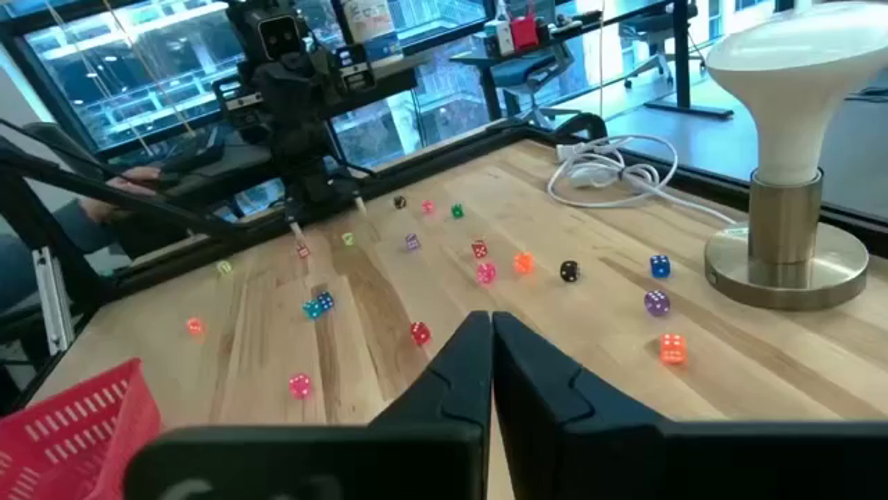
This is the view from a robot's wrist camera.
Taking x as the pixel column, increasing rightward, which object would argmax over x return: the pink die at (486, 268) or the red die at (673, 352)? the red die
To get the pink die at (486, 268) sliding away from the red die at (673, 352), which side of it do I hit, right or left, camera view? right
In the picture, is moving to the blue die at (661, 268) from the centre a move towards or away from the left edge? away from
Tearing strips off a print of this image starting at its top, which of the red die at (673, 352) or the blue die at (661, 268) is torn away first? the blue die
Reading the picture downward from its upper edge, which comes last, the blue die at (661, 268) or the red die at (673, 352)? the red die
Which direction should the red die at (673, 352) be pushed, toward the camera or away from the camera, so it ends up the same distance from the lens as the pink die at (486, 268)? away from the camera
